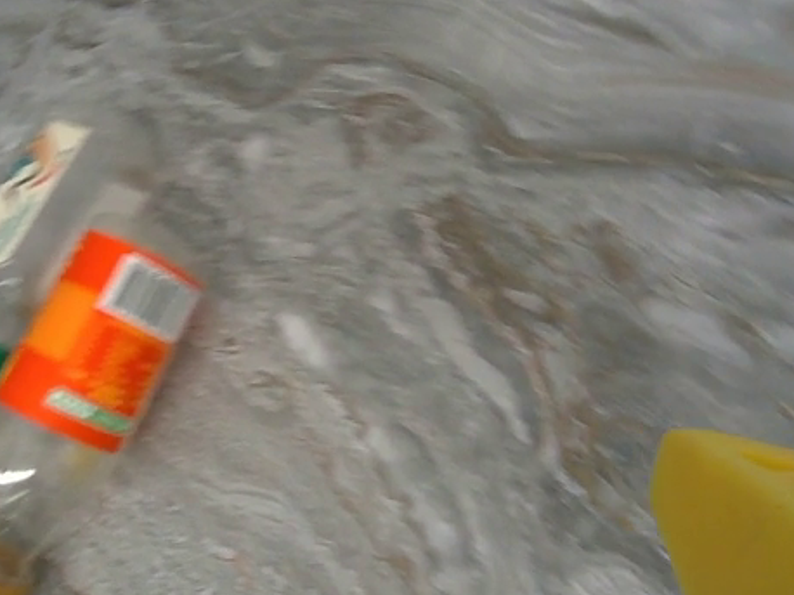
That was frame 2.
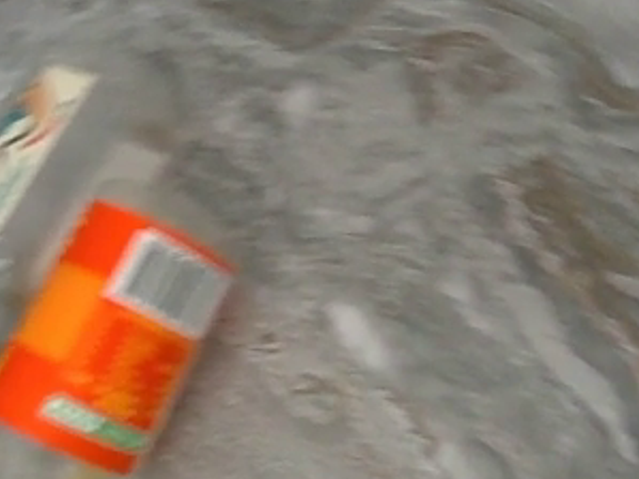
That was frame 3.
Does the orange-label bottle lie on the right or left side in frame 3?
left
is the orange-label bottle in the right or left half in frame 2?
left
